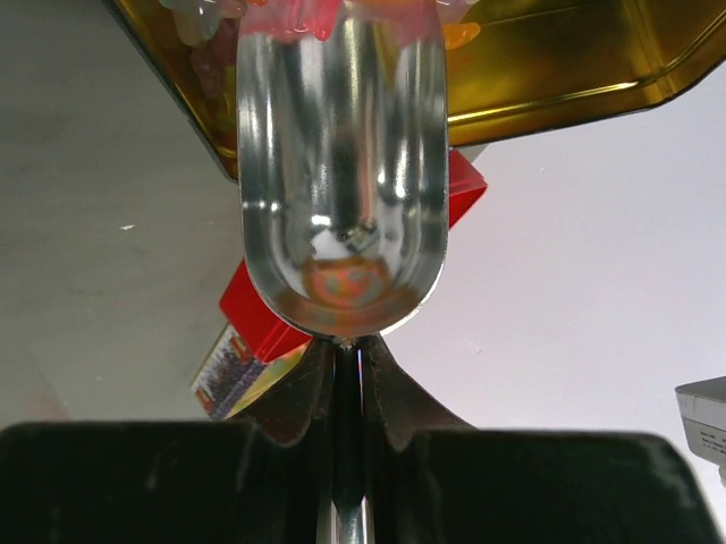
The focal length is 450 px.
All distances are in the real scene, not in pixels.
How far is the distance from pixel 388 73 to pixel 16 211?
0.490 ft

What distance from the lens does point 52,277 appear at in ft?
0.676

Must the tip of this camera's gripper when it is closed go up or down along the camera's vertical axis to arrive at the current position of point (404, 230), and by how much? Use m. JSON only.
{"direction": "up", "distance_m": 0.033}

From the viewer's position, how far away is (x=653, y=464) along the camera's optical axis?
0.033m

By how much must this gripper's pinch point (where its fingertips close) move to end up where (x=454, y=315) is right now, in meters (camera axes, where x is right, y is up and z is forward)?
(0.122, -0.031, 0.426)

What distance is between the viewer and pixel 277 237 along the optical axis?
0.406ft

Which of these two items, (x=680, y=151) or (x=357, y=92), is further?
(x=680, y=151)

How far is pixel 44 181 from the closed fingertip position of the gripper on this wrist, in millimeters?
127

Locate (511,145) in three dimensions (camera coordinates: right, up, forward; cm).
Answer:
(16.4, 14.5, 49.2)

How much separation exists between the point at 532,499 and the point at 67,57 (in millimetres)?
166

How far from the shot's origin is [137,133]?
17.3 cm

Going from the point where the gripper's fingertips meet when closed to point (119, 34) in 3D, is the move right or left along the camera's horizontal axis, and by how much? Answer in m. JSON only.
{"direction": "left", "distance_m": 0.073}

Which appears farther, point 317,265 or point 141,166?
point 141,166

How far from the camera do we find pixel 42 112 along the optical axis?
142mm

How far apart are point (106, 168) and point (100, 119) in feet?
0.081

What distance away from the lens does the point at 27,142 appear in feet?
0.480

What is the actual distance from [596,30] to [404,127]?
0.097 meters

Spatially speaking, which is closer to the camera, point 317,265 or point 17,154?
point 317,265

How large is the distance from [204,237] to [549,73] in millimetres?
201

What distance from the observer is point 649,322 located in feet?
1.494

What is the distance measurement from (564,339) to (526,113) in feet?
1.305

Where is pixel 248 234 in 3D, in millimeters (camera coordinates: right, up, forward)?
(-32, 12, 125)

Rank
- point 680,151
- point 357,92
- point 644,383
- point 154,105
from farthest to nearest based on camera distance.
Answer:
point 644,383 > point 680,151 > point 154,105 > point 357,92

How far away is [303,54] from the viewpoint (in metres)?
0.108

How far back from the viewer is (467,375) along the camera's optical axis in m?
0.583

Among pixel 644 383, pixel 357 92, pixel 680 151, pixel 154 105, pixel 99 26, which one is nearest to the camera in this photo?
pixel 357 92

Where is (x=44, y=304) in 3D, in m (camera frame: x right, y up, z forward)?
(-0.158, -0.014, 0.218)
